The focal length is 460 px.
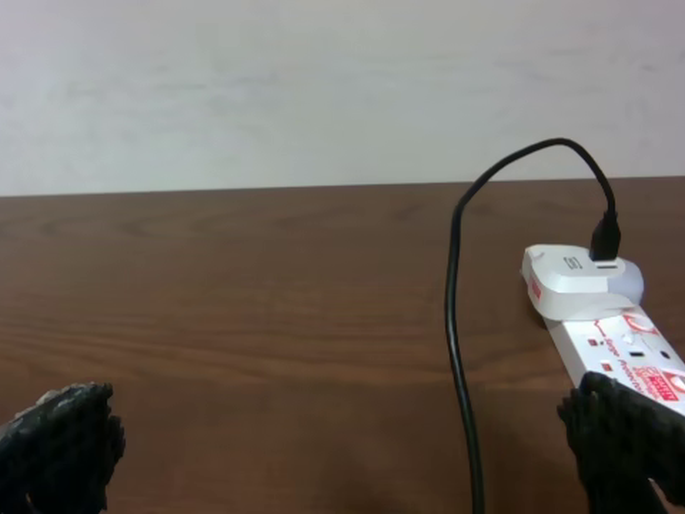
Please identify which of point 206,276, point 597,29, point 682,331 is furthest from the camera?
point 597,29

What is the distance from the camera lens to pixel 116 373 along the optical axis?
0.35 metres

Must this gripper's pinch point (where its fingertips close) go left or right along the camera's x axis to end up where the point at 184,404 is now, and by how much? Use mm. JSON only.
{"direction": "left", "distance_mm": 107}

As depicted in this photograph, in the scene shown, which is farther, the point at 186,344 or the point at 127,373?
the point at 186,344

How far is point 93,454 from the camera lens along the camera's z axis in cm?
8.7

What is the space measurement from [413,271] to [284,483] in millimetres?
228

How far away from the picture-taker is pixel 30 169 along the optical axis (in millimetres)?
642

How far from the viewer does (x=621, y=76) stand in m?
0.53

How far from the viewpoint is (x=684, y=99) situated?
0.54 meters

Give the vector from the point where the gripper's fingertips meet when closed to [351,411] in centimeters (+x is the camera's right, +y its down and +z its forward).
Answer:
(0.9, 6.7, 20.8)

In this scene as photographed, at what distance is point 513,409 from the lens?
295 millimetres

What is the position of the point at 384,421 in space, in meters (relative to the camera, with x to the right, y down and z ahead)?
(0.027, 0.105, 0.295)

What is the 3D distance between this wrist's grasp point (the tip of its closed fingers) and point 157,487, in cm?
22.5

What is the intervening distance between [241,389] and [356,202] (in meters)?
0.31

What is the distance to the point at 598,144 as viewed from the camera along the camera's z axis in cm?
57.5

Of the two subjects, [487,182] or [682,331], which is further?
[487,182]

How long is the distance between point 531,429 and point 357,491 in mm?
112

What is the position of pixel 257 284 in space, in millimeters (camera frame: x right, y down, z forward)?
(-80, 26, 436)

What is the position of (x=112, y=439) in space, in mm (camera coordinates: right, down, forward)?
(-48, 38, 94)

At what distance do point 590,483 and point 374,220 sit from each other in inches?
17.51

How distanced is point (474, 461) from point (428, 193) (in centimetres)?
37.1

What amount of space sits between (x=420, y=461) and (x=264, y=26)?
482mm

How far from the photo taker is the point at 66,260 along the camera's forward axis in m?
0.51

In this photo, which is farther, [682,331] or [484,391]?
[682,331]

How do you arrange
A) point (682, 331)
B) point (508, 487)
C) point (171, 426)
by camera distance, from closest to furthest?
point (508, 487) < point (171, 426) < point (682, 331)

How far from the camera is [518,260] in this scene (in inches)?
17.17

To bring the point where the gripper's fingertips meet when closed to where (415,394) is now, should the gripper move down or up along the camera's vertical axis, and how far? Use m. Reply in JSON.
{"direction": "down", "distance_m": 0.058}
